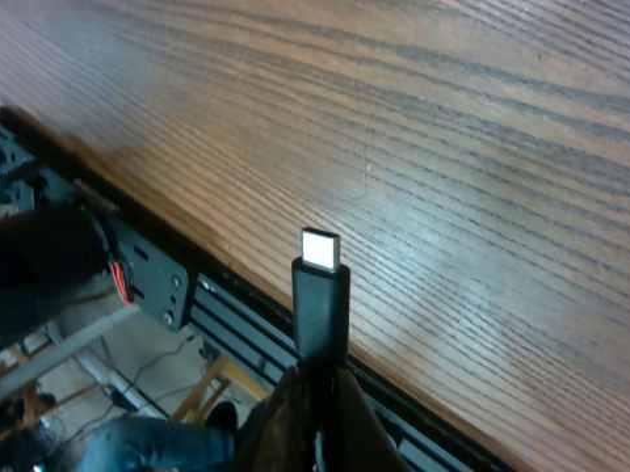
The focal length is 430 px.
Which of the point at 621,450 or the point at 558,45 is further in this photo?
the point at 621,450

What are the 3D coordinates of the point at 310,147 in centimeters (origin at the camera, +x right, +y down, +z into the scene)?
(-0.2, -4.9, 23.8)

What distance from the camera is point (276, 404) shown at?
7.5 centimetres

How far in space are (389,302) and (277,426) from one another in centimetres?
19.3

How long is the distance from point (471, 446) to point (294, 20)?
26.5cm

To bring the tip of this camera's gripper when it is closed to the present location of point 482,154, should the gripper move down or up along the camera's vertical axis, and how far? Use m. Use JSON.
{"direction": "up", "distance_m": 0.072}

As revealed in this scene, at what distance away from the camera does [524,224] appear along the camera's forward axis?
19.5 centimetres

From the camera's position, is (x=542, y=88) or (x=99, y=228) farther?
(x=99, y=228)

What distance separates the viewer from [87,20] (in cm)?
28.9

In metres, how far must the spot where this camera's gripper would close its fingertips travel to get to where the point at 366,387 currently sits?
0.19

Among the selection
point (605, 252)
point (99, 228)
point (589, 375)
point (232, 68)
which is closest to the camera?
point (605, 252)

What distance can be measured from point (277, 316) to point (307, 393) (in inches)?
8.61

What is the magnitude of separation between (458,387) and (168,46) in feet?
0.89

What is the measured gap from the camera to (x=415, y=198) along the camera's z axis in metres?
0.22

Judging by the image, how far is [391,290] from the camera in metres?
0.25

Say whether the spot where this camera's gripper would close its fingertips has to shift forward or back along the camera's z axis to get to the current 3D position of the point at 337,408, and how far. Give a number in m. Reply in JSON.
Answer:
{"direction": "back", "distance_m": 0.022}

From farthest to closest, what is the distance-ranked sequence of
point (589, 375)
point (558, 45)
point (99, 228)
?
point (99, 228) > point (589, 375) > point (558, 45)

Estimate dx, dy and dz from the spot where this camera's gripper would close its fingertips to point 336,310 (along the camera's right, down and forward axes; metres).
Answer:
(0.001, -0.019, -0.008)

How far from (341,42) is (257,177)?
0.10 m

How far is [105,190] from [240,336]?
0.16m

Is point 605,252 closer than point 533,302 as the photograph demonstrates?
Yes

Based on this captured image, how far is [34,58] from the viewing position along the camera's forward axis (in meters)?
0.33

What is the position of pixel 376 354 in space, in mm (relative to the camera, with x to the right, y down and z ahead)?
(40, 77, 274)

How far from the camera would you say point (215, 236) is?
30.6cm

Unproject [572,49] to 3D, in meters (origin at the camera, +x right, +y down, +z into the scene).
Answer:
(0.100, -0.073, 0.160)

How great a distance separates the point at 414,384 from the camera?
268 mm

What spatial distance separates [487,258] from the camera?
21.1 centimetres
